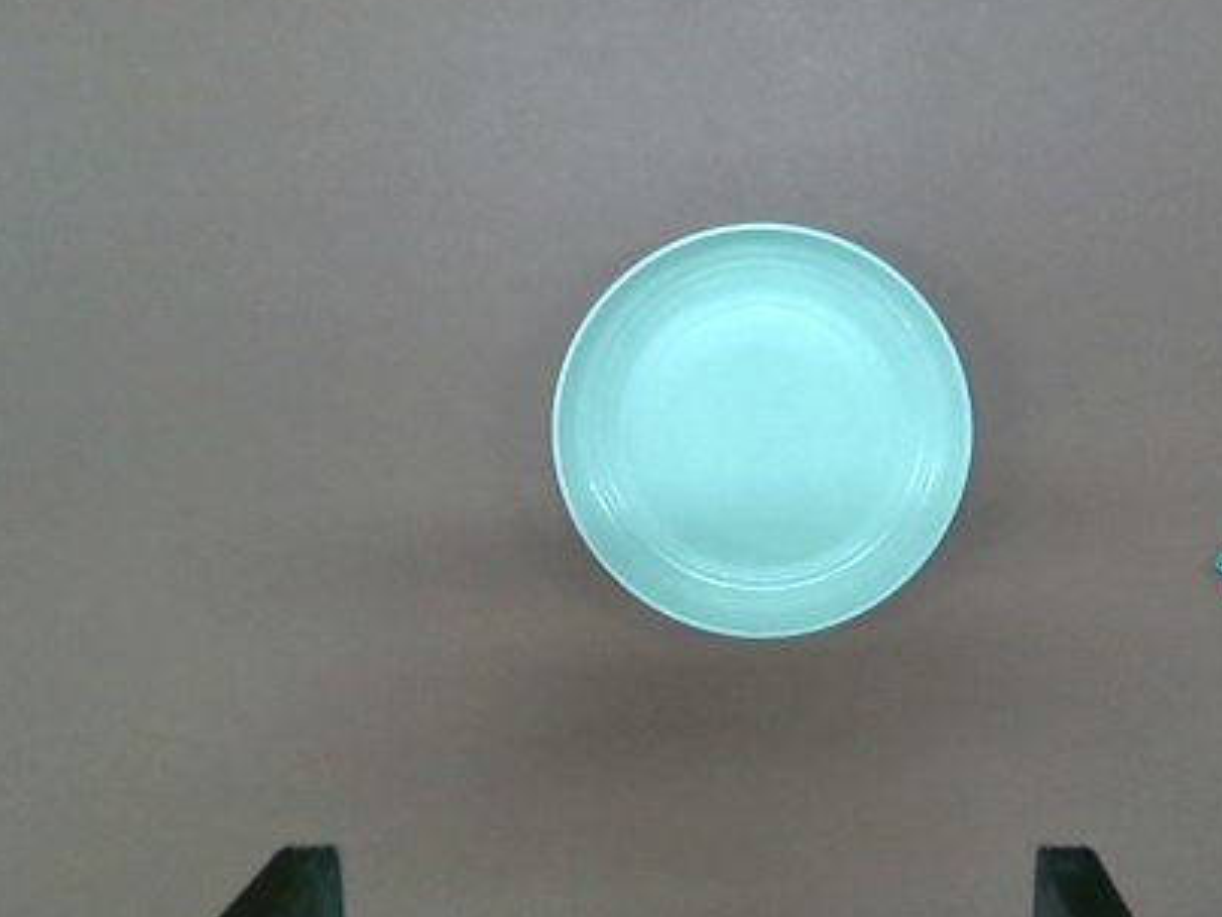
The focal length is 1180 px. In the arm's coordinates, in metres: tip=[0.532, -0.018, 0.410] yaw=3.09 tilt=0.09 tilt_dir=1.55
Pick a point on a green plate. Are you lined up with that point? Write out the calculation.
Green plate: at (760, 397)
Where the gripper would land: (741, 405)
Gap right in the picture ≈ 0.009 m
Gap up in the picture ≈ 0.003 m
Picture right, in the arm's axes = (cos(yaw), sin(yaw)) = (cos(3.09), sin(3.09)) = (-0.999, 0.052)
Picture up, in the arm's axes = (-sin(yaw), cos(yaw)) = (-0.052, -0.999)
Move = gap right × picture right + gap up × picture up = 0.009 × (-0.999, 0.052) + 0.003 × (-0.052, -0.999) = (-0.009, -0.003) m
New position = tip + move = (0.532, -0.018) + (-0.009, -0.003) = (0.523, -0.021) m
Length of the move = √((-0.009)² + (-0.003)²) = 0.009 m
Lined up (within 0.02 m)? 0.009 < 0.02, so yes
